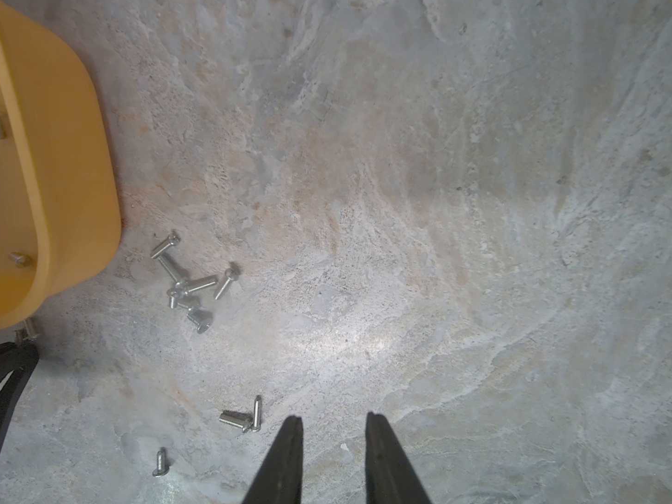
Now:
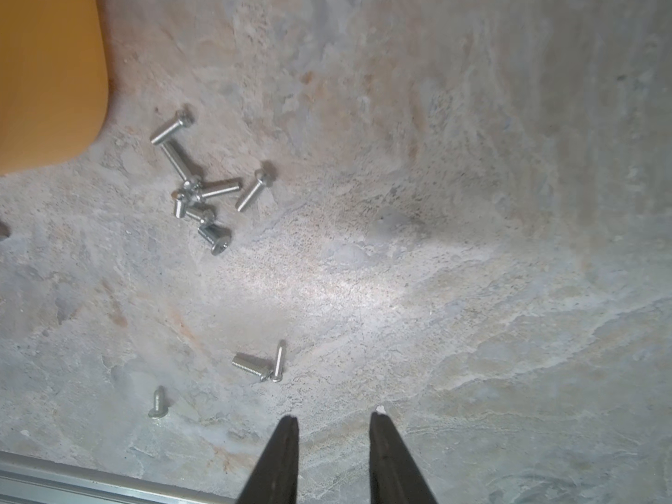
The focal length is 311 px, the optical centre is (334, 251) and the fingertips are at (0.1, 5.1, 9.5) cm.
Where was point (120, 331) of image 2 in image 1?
[129, 402]
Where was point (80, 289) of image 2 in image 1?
[97, 371]
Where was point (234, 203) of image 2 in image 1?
[212, 293]
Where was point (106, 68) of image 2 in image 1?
[119, 212]
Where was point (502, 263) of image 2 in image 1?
[411, 316]
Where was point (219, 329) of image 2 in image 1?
[207, 392]
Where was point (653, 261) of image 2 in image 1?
[517, 304]
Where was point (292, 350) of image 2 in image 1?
[266, 403]
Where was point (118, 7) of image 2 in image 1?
[127, 174]
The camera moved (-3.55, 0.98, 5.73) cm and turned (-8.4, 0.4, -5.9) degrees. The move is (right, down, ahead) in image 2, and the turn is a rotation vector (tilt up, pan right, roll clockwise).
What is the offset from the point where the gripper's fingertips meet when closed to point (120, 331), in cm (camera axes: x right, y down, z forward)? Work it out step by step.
In image 1: (129, 402)
Lens distortion: small
Corrected for the turn = (129, 402) rotated by (8.4, -0.4, 5.9) degrees = (125, 329)
Shift in x = 125 - 120 = 5 px, too small to triangulate
Depth by eye: about 19.9 cm
Right of the camera: about -13.7 cm
Down from the camera: about 4.7 cm
Offset = (right, down, depth) - fingertips = (-13.7, 4.7, 19.9) - (0.1, 5.1, 9.5) = (-13.8, -0.4, 10.4) cm
Is that point where the fingertips would close? no
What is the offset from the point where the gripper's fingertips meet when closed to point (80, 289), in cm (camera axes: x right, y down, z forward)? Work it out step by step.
In image 1: (97, 371)
Lens distortion: small
Corrected for the turn = (97, 371) rotated by (8.4, -0.4, 5.9) degrees = (94, 298)
Shift in x = 94 - 80 = 14 px
Pixels from centre = 94 - 334 = -240 px
Depth = (focal length * move right - pixels from centre * move ahead) / shift = (311 * (-3.55) - (-240) * 5.73) / 14 = (-1104.05 - (-1375.2)) / 14 = 271.15 / 14 = 19.4 cm
Right of the camera = (x - centre x) * depth / focal length = (80 - 334) * 19.4 / 311 = -15.8 cm
Down from the camera = (y - centre y) * depth / focal length = (289 - 251) * 19.4 / 311 = 2.4 cm
Offset = (right, down, depth) - fingertips = (-15.8, 2.4, 19.4) - (0.1, 5.1, 9.5) = (-15.9, -2.7, 9.9) cm
Is that point where the fingertips would close? no
